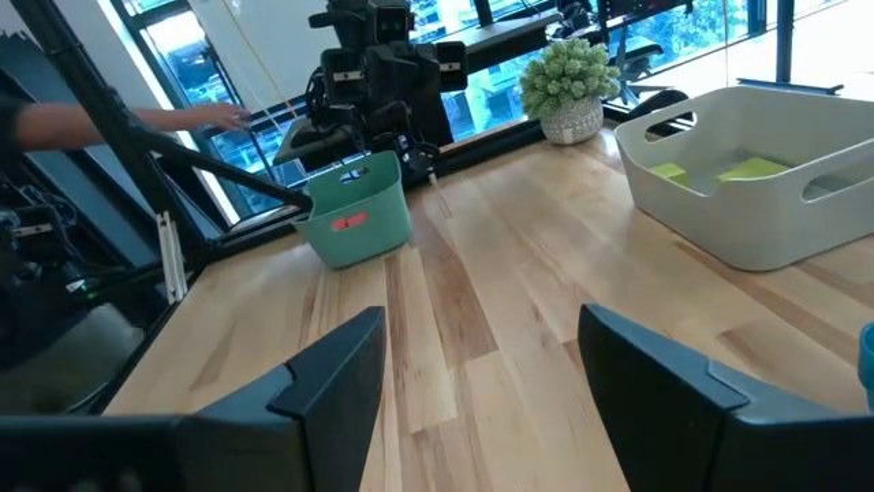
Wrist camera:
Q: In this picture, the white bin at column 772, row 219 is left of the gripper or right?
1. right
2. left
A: 1
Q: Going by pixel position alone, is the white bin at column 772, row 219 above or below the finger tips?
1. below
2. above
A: 2
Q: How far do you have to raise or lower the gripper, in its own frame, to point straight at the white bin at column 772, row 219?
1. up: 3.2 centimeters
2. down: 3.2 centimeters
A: 2
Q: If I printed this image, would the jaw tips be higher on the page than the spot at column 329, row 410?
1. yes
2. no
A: 1
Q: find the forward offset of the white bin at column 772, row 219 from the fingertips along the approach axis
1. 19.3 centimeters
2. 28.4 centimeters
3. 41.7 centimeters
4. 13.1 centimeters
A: 1
